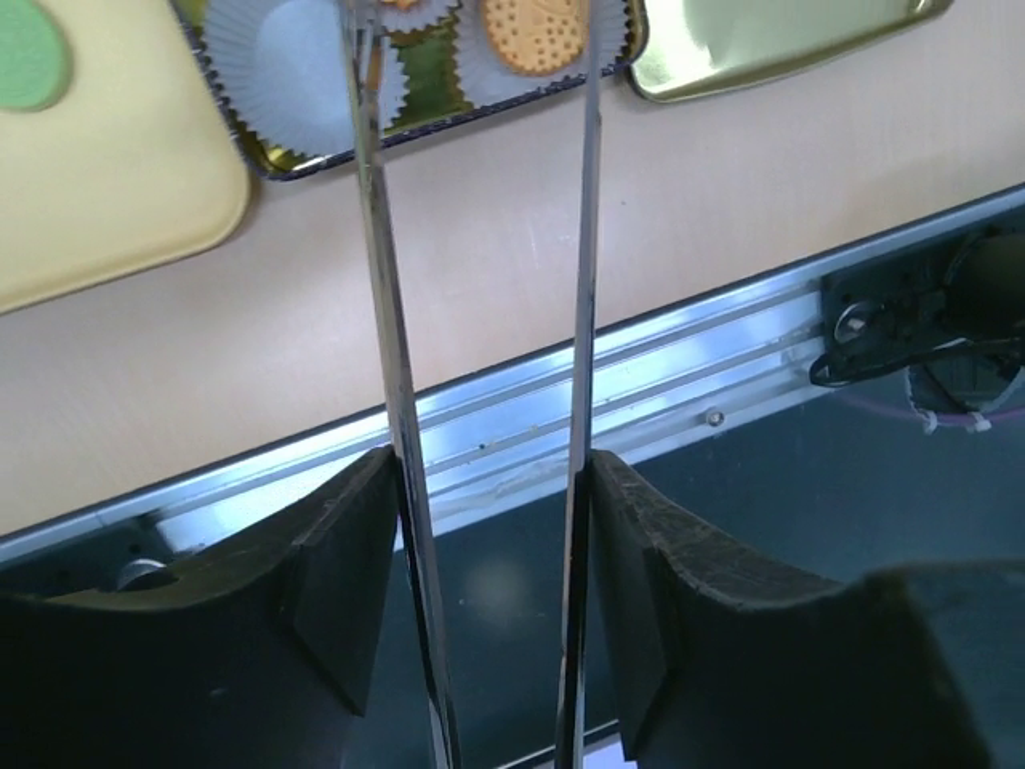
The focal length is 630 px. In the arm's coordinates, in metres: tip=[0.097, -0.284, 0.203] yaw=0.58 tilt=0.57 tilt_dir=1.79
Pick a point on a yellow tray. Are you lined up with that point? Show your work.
Yellow tray: pixel (112, 209)
Going straight down, the gripper lands at: (423, 298)
Offset right in the image ≈ -0.137 m
Offset up in the image ≈ 0.050 m
Image right, in the arm's axes = (cos(yaw), sin(yaw)) = (cos(0.58), sin(0.58)) = (0.836, 0.548)
Image up, in the arm's axes = (-sin(yaw), cos(yaw)) = (-0.548, 0.836)
Move = offset right × image right + offset up × image up = -0.137 × (0.836, 0.548) + 0.050 × (-0.548, 0.836) = (-0.142, -0.033) m
Goal = tip + move = (0.097, -0.284) + (-0.142, -0.033) = (-0.045, -0.317) m
Length of the move = √((-0.142)² + (-0.033)²) = 0.146 m
Lined up (within 0.02 m)? 0.146 ≥ 0.02, so no
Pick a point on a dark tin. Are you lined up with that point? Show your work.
Dark tin: pixel (305, 164)
Going straight down, the gripper lands at: (423, 298)
Offset right in the image ≈ -0.048 m
Offset up in the image ≈ 0.067 m
Image right, in the arm's axes = (cos(yaw), sin(yaw)) = (cos(0.58), sin(0.58)) = (0.836, 0.548)
Image up, in the arm's axes = (-sin(yaw), cos(yaw)) = (-0.548, 0.836)
Move = offset right × image right + offset up × image up = -0.048 × (0.836, 0.548) + 0.067 × (-0.548, 0.836) = (-0.077, 0.030) m
Goal = tip + move = (0.097, -0.284) + (-0.077, 0.030) = (0.020, -0.254) m
Length of the move = √((-0.077)² + 0.030²) = 0.083 m
Lined up (within 0.02 m)? 0.083 ≥ 0.02, so no
